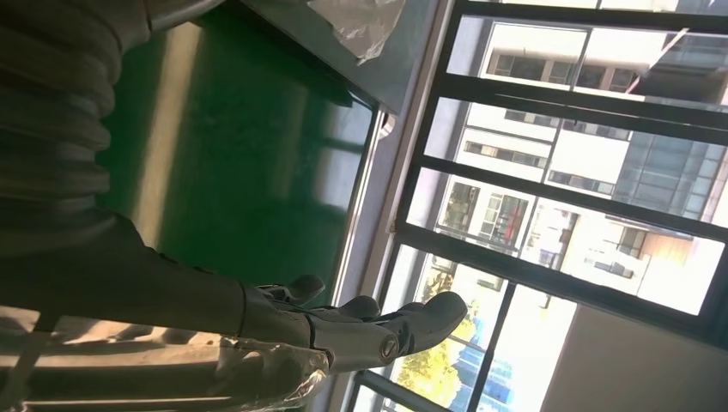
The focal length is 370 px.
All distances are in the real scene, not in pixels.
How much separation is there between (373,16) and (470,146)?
2.548 meters

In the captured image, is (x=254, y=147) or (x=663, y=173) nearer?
(x=254, y=147)

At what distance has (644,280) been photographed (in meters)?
2.158

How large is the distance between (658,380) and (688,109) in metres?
1.510

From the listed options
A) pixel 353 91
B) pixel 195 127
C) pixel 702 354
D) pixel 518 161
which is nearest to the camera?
pixel 195 127

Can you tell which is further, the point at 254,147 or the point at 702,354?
the point at 702,354

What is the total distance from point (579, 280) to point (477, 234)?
27.04 inches

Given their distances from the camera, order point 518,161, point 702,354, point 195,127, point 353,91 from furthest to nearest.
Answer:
point 518,161, point 702,354, point 353,91, point 195,127

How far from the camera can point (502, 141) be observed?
2616 millimetres

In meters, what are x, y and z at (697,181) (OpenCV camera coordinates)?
(1.911, -0.168, 2.090)

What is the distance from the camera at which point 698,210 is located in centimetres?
208.4

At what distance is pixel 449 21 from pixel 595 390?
2.391m

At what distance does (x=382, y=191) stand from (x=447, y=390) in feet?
4.944

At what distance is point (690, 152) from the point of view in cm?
211.5

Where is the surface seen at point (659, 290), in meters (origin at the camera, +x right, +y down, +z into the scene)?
(1.717, 0.461, 2.116)

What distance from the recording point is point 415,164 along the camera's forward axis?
2.607 m

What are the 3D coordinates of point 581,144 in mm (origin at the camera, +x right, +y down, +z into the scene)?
(1422, -431, 2387)

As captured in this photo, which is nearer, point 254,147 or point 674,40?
point 254,147

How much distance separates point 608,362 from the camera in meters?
1.999

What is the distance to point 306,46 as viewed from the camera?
0.428 metres

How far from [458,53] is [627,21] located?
1.022m

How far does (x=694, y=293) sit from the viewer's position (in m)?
2.041

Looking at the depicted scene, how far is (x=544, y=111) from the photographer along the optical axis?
2.440 meters
